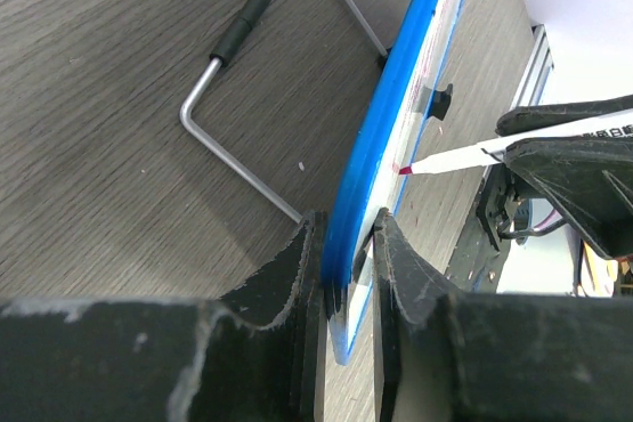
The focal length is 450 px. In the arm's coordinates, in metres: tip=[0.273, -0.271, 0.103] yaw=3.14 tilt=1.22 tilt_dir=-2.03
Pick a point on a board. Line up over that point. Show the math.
Board: pixel (387, 141)
Going straight down, the gripper lands at: (191, 221)
Gap right in the picture ≈ -0.026 m (as if seen from straight overhead; perspective puts the point's pixel right of the landing spot)
Gap up in the picture ≈ 0.019 m
Picture right, in the arm's axes = (cos(yaw), sin(yaw)) = (cos(3.14), sin(3.14)) = (-1.000, 0.002)
Picture up, in the arm's axes = (-sin(yaw), cos(yaw)) = (-0.002, -1.000)
Move = gap right × picture right + gap up × picture up = -0.026 × (-1.000, 0.002) + 0.019 × (-0.002, -1.000) = (0.026, -0.019) m
Target = tip + move = (0.273, -0.271) + (0.026, -0.019) = (0.299, -0.290) m
Distance to move = √(0.026² + (-0.019)²) = 0.032 m
Already lined up (within 0.02 m)? 0.032 ≥ 0.02, so no
